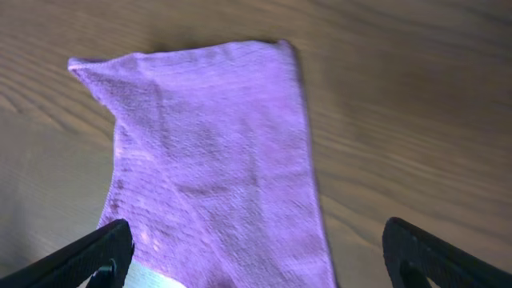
the cloth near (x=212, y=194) left or right of hand: left
the cloth forward offset from the fingertips along the approach axis: 15 cm
